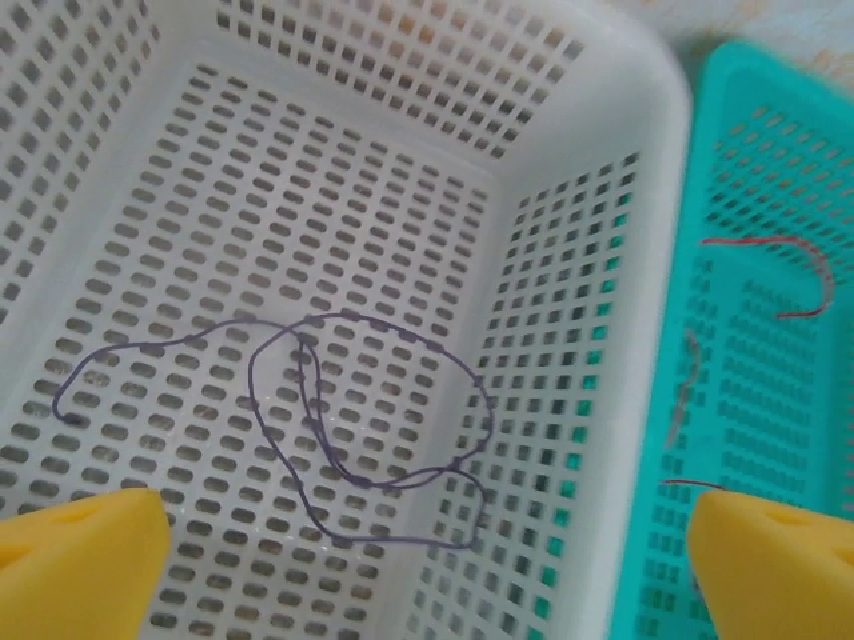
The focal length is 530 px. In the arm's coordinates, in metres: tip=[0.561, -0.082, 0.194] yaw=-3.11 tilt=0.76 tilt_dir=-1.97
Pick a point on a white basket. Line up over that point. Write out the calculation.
White basket: at (451, 170)
Spot straight below the gripper: (301, 470)
Gap right in the image ~ 0.076 m
Gap up in the image ~ 0.164 m
Image right, in the arm's axes = (cos(yaw), sin(yaw)) = (cos(-3.11), sin(-3.11)) = (-1.000, -0.032)
Image up, in the arm's axes = (-sin(yaw), cos(yaw)) = (0.032, -1.000)
Move = gap right * image right + gap up * image up = 0.076 * (-1.000, -0.032) + 0.164 * (0.032, -1.000) = (-0.071, -0.166) m
Goal = tip + move = (0.561, -0.082) + (-0.071, -0.166) = (0.490, -0.248) m
Length of the move = sqrt((-0.071)**2 + (-0.166)**2) = 0.181 m
Lined up before moving (within 0.02 m)? 0.181 >= 0.02, so no
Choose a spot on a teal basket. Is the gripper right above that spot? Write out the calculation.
Teal basket: at (766, 432)
Spot straight below the gripper: (301, 470)
Gap right in the image ~ 0.299 m
Gap up in the image ~ 0.016 m
Image right, in the arm's axes = (cos(yaw), sin(yaw)) = (cos(-3.11), sin(-3.11)) = (-1.000, -0.032)
Image up, in the arm's axes = (-sin(yaw), cos(yaw)) = (0.032, -1.000)
Move = gap right * image right + gap up * image up = 0.299 * (-1.000, -0.032) + 0.016 * (0.032, -1.000) = (-0.298, -0.026) m
Goal = tip + move = (0.561, -0.082) + (-0.298, -0.026) = (0.263, -0.108) m
Length of the move = sqrt((-0.298)**2 + (-0.026)**2) = 0.299 m
Lined up (within 0.02 m)? 0.299 >= 0.02, so no
